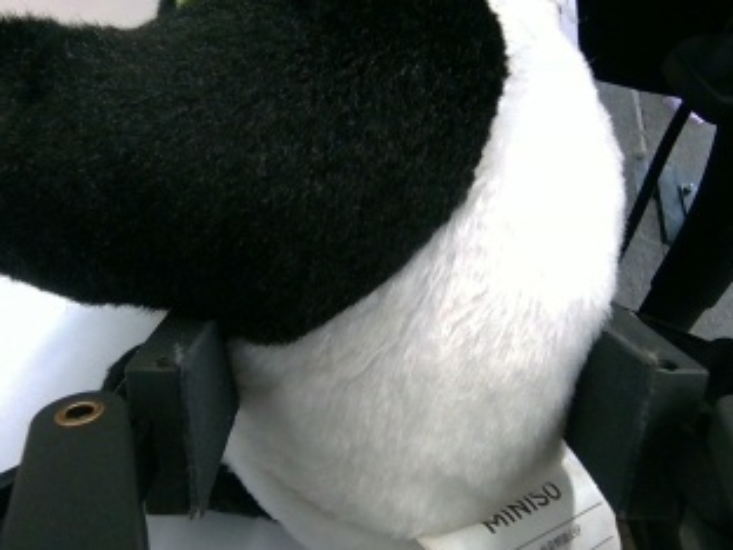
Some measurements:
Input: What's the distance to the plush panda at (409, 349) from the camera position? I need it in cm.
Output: It's 7.7 centimetres away.
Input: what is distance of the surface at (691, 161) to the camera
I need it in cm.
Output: The surface at (691, 161) sits about 148.6 centimetres away.
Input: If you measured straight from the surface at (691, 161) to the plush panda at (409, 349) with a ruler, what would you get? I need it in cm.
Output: Straight line: 171.5 centimetres.
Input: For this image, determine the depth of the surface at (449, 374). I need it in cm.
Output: Close to 7.7 centimetres.
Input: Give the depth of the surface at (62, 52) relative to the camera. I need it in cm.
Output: 6.8 centimetres.
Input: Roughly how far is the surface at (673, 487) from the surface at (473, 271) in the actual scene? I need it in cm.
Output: I get 4.2 centimetres.
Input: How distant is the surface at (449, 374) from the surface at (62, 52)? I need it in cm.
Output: They're about 7.1 centimetres apart.
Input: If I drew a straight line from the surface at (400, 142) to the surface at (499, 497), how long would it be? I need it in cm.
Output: Close to 6.2 centimetres.
